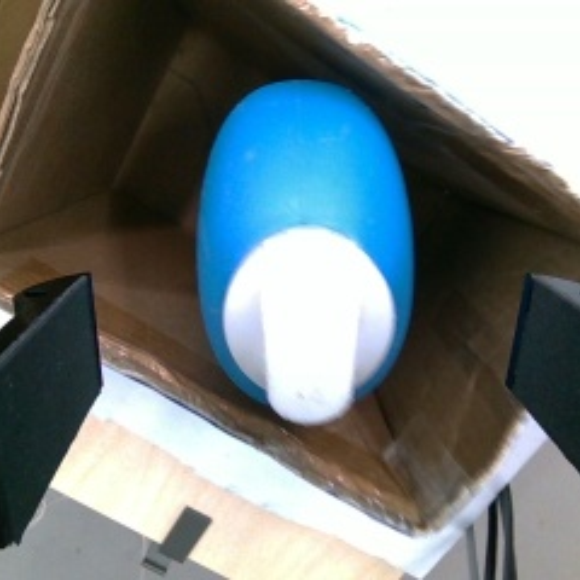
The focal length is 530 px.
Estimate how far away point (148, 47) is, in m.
0.216
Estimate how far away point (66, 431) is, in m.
0.088
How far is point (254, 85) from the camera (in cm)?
26.9
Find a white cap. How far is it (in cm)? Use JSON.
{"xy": [303, 242], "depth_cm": 9.7}
